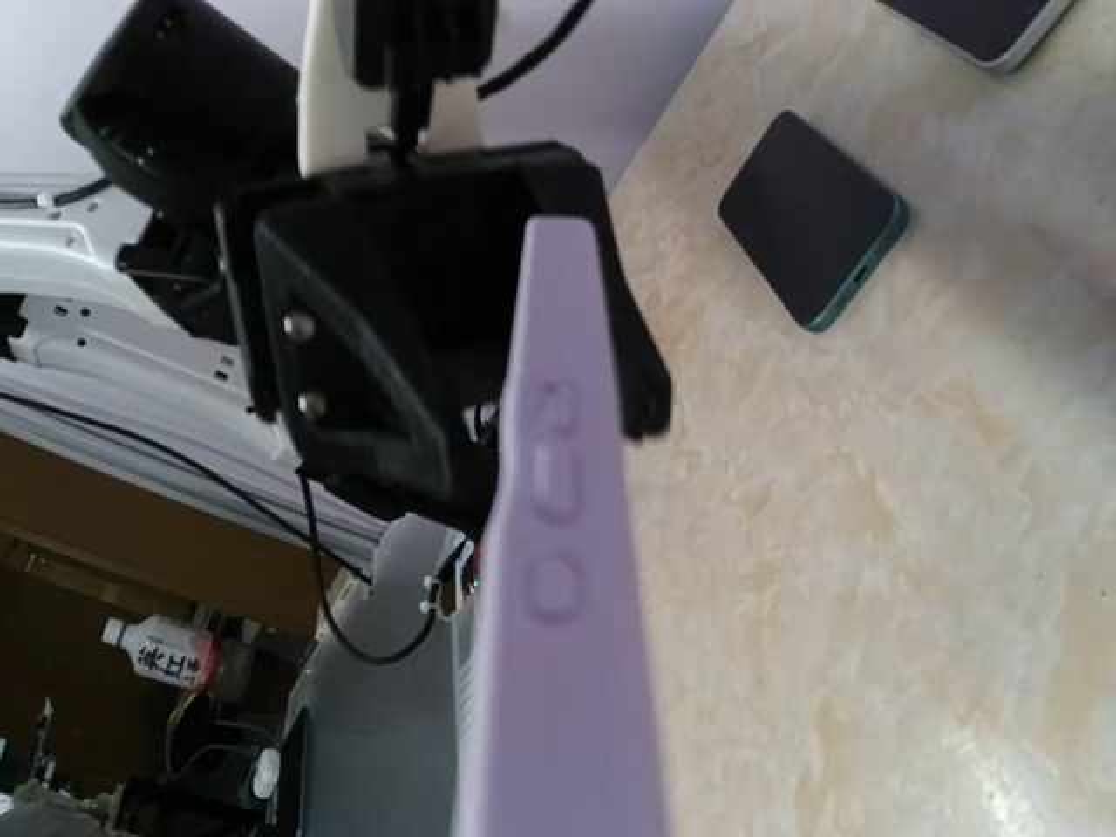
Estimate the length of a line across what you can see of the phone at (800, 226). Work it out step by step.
Real size ≈ 6.9 cm
Edges: (762, 274), (852, 161)
Apparent size = √((852 − 762)² + (274 − 161)²) = 144 px
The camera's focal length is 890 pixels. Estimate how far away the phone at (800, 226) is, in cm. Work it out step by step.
Depth = focal length × real size / apparent size = 890 × 6.9 / 144 = 42.6 cm
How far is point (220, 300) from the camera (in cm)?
32.5
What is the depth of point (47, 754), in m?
3.086
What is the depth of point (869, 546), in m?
0.305
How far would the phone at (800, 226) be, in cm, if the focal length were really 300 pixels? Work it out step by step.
Depth = focal length × real size / apparent size = 300 × 6.9 / 144 = 14.4 cm
